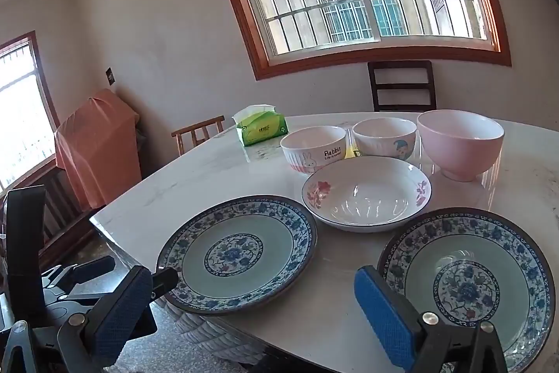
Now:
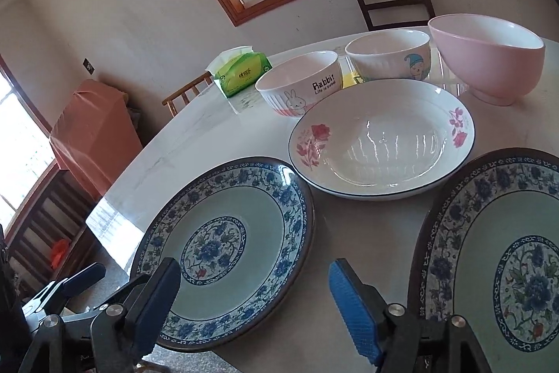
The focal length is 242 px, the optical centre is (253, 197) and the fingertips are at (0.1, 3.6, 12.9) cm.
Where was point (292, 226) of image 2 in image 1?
[299, 243]
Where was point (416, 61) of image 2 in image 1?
[402, 145]
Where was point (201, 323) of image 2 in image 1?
[225, 300]
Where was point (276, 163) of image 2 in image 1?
[290, 202]
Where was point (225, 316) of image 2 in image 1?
[247, 294]
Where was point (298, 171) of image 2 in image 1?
[308, 208]
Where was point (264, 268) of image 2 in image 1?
[277, 267]
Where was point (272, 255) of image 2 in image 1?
[283, 259]
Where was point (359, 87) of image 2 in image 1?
[356, 159]
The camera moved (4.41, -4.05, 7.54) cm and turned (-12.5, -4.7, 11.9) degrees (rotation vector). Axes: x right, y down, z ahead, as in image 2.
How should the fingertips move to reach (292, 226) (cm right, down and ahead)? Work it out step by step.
Same point in image 1: (299, 243)
Lens distortion: small
With the camera's turn undone = (299, 243) rotated by (12.5, 4.7, -11.9) degrees = (322, 178)
Disparity in y = 178 - 226 = -48 px
Pixels from centre = 178 - 197 = -19 px
Depth = (focal length * move down - pixels from centre * move ahead) / disparity = (242 * (-4.05) - (-19) * 7.54) / (-48) = (-980.1 - (-143.26)) / (-48) = -836.84 / (-48) = 17.4 cm
Right of the camera = (x - centre x) * depth / focal length = (292 - 253) * 17.4 / 242 = 2.8 cm
Down from the camera = (y - centre y) * depth / focal length = (226 - 197) * 17.4 / 242 = 2.1 cm
Offset = (right, down, depth) - fingertips = (2.8, 2.1, 17.4) - (0.1, 3.6, 12.9) = (2.7, -1.5, 4.5) cm
Would the fingertips close on that exact spot? no
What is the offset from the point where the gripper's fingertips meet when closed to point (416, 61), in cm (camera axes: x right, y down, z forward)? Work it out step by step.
Same point in image 1: (402, 145)
Lens distortion: too large to triangulate
Estimated depth ≈ 17.2 cm
Right of the camera ≈ 16.5 cm
Down from the camera ≈ -13.7 cm
Offset = (right, down, depth) - fingertips = (16.5, -13.7, 17.2) - (0.1, 3.6, 12.9) = (16.4, -17.3, 4.3) cm
Would the fingertips close on that exact spot? no
